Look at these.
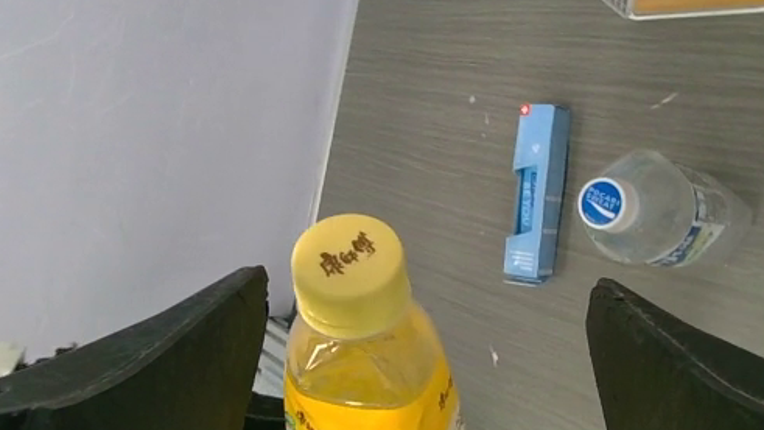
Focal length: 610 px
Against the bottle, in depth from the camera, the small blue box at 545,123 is farther.
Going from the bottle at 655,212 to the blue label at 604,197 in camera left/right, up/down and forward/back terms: 1.3 in to the left, 0.3 in up and 0.4 in back.
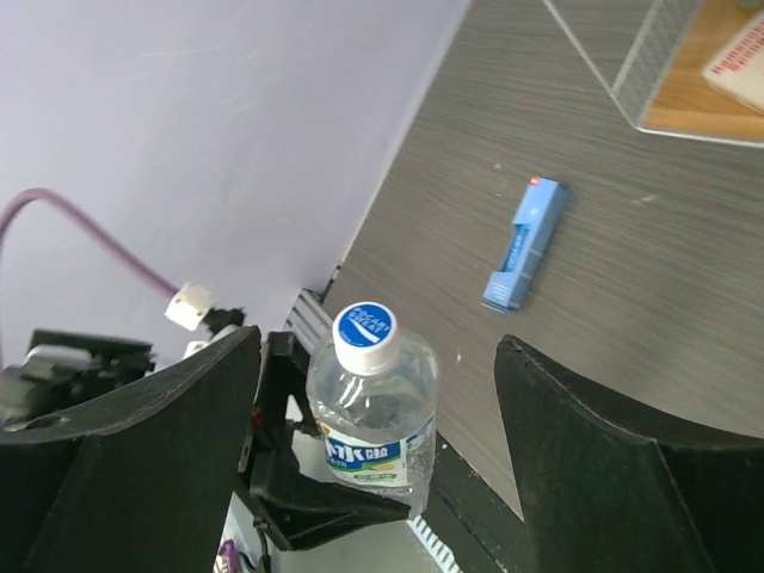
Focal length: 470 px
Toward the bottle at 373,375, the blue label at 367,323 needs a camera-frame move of 0.1 in to the right, 1.0 in down and 0.1 in forward.
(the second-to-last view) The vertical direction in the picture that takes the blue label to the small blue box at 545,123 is up.
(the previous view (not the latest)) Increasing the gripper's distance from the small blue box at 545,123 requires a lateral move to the left.
